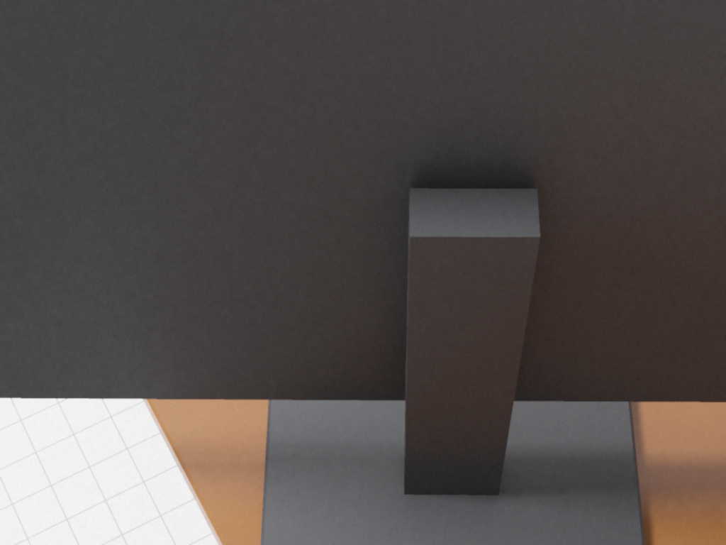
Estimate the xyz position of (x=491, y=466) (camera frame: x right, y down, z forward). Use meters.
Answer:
(0.072, 0.108, 0.794)

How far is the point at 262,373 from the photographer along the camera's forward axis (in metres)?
0.761

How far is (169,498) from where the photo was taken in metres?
1.641

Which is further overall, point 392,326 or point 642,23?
point 392,326

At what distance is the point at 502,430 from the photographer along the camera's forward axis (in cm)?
75.5

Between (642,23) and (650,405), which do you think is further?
(650,405)

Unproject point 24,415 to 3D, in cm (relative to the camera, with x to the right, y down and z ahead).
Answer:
(-40.6, 17.1, 170.2)

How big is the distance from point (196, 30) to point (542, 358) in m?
0.294

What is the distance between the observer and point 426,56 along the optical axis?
543 millimetres

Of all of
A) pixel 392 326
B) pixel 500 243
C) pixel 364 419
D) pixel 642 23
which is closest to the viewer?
pixel 642 23

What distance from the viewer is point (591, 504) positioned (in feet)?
2.700

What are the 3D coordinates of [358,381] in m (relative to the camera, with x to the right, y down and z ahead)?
(-0.002, 0.059, 0.767)

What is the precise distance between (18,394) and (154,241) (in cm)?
18.2

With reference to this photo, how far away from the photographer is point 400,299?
0.694 m

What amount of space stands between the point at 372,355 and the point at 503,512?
0.478 feet

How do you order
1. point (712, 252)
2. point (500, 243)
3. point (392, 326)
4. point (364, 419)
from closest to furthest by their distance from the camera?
point (500, 243)
point (712, 252)
point (392, 326)
point (364, 419)

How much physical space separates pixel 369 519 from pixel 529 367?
0.142 metres

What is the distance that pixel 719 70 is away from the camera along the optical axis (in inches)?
21.56

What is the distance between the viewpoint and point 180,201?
0.627 metres

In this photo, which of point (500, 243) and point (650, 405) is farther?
point (650, 405)

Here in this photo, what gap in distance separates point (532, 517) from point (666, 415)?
11.2cm

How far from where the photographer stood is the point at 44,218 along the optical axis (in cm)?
63.9
